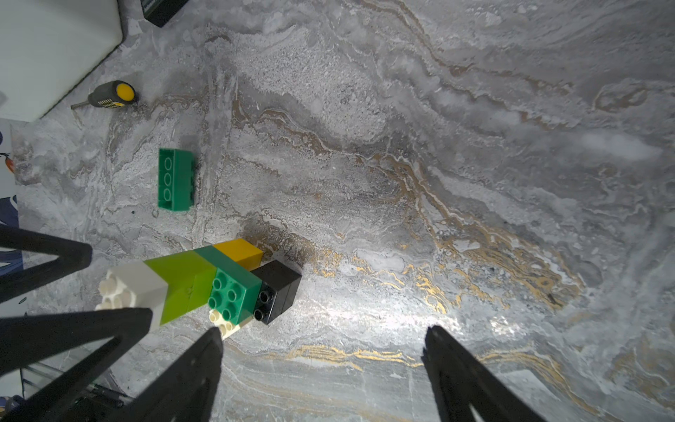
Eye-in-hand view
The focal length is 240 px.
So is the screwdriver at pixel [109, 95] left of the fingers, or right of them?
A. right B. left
B
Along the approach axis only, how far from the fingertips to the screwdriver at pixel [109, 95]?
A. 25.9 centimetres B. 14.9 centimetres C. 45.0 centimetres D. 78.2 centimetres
A
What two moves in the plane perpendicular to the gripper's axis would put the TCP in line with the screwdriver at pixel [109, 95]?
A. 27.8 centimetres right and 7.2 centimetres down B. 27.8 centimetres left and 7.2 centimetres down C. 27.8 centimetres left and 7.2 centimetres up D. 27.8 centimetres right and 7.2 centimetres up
C
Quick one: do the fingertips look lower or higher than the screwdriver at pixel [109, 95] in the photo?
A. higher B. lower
B
